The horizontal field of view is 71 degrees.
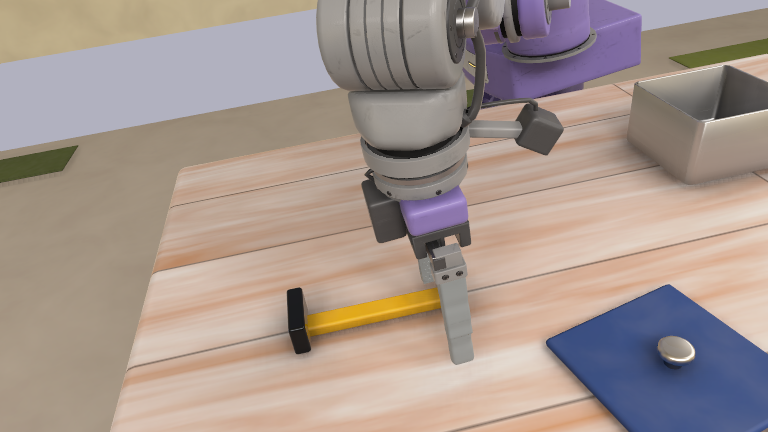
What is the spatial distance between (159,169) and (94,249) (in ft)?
2.080

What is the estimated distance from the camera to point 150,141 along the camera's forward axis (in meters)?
2.971

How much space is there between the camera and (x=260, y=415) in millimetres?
434

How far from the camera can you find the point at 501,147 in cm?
74.7

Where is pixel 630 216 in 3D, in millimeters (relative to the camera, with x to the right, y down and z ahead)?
(267, 1, 586)

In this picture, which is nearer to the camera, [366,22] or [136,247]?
[366,22]

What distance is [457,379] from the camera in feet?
1.440

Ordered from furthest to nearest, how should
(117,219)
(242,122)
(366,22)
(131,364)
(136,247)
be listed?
(242,122)
(117,219)
(136,247)
(131,364)
(366,22)

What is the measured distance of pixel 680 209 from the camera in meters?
0.586

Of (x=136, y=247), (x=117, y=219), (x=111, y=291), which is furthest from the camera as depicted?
(x=117, y=219)

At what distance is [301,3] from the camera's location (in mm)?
4988

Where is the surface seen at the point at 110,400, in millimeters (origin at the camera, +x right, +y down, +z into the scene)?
(-765, 516, 1516)

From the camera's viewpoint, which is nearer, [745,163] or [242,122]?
[745,163]

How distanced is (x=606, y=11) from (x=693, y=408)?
884 millimetres

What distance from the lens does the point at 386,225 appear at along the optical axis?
1.206 ft

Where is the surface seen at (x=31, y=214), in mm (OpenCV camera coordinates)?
(-1597, -7, 2455)

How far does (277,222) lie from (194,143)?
2417 mm

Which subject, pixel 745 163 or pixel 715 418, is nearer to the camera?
pixel 715 418

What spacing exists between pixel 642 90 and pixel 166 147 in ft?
8.763

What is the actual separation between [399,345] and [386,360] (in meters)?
0.019

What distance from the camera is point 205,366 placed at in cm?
48.3

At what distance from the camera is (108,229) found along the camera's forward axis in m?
2.268

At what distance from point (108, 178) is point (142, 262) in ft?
2.757
